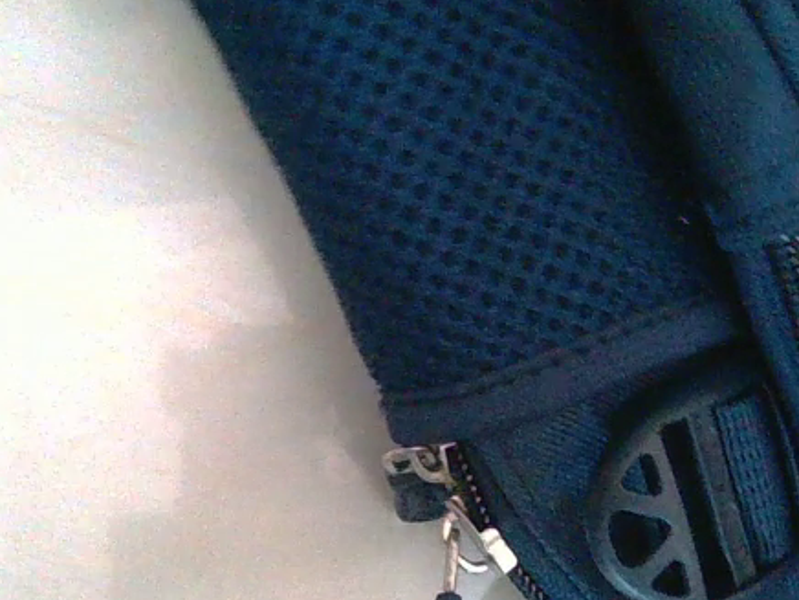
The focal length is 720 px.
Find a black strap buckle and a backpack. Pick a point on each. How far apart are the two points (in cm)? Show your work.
Black strap buckle: pixel (697, 512), depth: about 11.4 cm
Backpack: pixel (651, 213), depth: about 10.2 cm
Offset across the image: about 4.6 cm
Depth offset = 11.4 - 10.2 = 1.2 cm
Distance = sqrt(offset across the image^2 + depth offset^2) = sqrt(4.6^2 + 1.2^2) = 4.8 cm
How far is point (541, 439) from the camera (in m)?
0.104
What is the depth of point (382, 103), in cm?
9.3
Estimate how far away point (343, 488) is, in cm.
13.8
